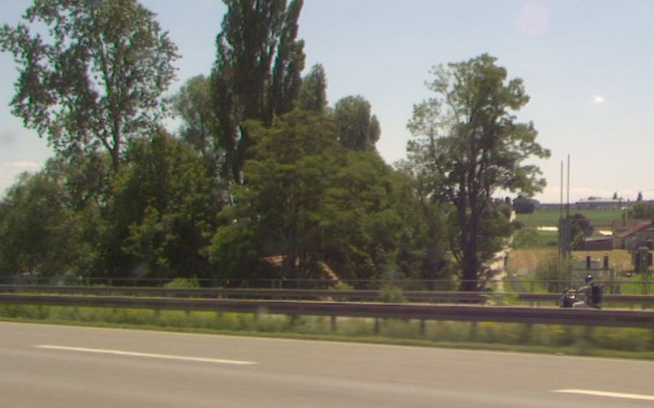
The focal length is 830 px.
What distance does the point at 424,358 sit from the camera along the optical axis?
14.6 meters

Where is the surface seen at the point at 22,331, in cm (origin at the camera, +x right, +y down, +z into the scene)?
(-750, 317, 2321)

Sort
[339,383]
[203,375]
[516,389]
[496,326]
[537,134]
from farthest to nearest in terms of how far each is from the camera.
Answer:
[537,134] → [496,326] → [203,375] → [339,383] → [516,389]

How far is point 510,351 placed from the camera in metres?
15.0

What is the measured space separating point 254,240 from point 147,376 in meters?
33.6

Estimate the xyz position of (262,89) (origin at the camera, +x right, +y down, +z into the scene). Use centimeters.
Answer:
(-519, -948, 7604)

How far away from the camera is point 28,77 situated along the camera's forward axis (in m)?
73.3

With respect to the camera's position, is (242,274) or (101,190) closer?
(242,274)

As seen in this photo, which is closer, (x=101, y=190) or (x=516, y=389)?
(x=516, y=389)

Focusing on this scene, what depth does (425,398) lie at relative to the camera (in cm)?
981

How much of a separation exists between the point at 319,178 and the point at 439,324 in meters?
35.2

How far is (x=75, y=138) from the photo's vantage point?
248ft

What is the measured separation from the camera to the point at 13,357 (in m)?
16.1

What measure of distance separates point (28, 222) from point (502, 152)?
42613 mm

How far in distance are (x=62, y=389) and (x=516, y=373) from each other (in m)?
6.09

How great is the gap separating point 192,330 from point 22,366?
7253 millimetres

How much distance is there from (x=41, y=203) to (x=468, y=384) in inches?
2705

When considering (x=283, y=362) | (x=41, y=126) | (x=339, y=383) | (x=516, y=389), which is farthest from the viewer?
(x=41, y=126)

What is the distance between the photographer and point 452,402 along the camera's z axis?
9403mm

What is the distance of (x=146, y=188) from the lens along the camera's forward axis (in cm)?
6371

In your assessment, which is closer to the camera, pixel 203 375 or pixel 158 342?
pixel 203 375

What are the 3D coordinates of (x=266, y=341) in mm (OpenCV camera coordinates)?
(-1260, 2895, 18672)

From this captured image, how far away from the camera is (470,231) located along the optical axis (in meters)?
55.2
